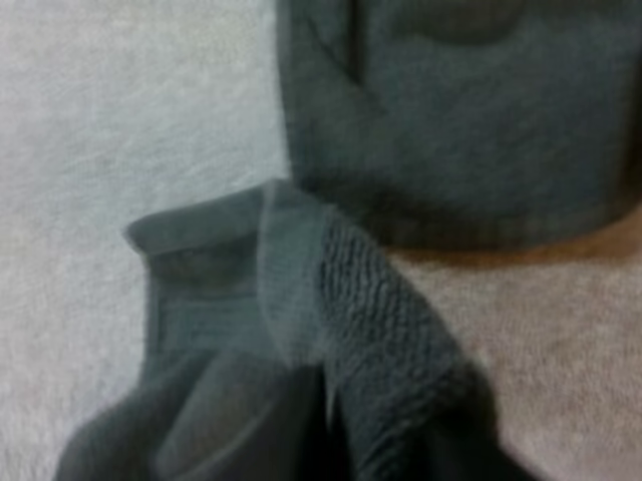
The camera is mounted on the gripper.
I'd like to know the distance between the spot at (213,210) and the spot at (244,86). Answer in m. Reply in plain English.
About 0.064 meters.
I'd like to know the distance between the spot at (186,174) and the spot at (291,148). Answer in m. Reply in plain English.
About 0.056 meters.
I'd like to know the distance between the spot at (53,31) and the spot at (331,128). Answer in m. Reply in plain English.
About 0.168 meters.
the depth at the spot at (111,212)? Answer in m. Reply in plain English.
The spot at (111,212) sits about 0.302 meters away.
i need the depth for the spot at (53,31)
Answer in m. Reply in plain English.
Around 0.325 meters.
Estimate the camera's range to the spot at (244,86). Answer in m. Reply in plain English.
The depth is 0.298 meters.
